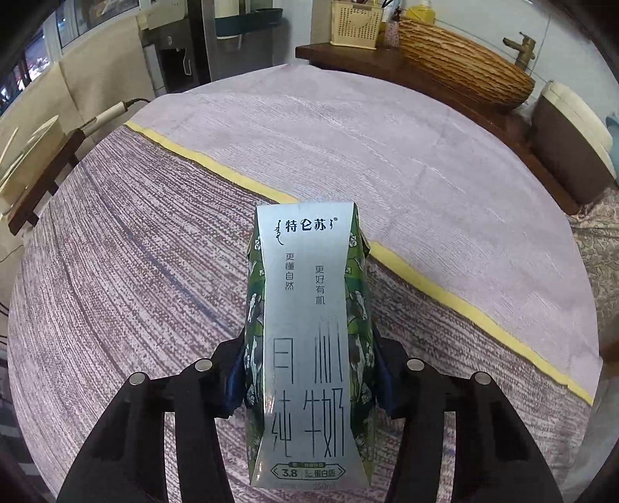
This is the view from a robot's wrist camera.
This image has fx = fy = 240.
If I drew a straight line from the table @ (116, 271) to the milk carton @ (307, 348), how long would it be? About 15.6 cm
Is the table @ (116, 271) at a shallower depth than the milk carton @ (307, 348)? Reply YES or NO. NO
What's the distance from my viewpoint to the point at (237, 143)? About 18.8 cm
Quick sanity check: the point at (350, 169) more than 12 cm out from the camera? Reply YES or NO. YES
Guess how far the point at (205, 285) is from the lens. About 13.3 cm
